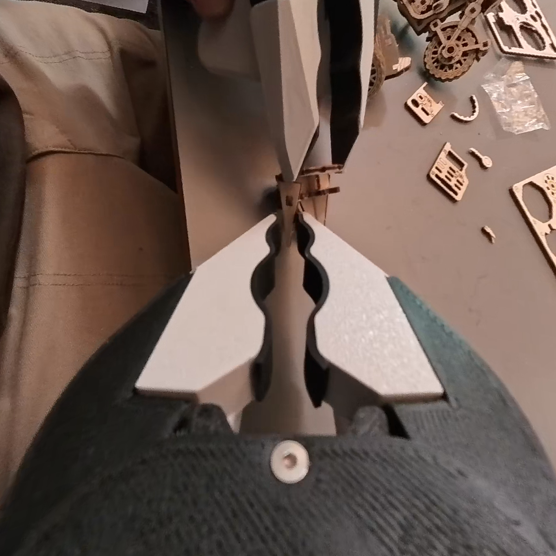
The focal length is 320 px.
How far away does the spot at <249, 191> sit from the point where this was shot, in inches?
6 inches from the camera.

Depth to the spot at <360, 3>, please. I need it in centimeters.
Roughly 13 centimeters from the viewpoint.

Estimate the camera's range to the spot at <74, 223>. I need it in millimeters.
199 millimeters.

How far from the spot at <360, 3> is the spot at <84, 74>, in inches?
Just about 8 inches.

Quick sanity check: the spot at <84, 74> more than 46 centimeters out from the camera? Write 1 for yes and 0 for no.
0

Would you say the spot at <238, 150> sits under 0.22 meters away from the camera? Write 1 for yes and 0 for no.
1

